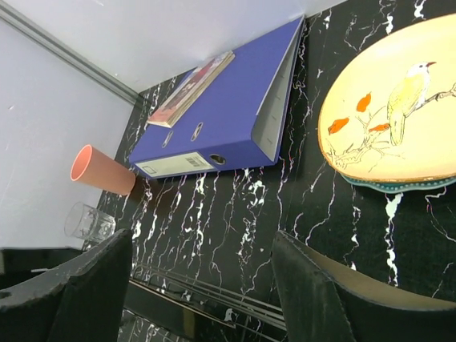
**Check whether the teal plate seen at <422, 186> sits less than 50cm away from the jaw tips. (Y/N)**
Y

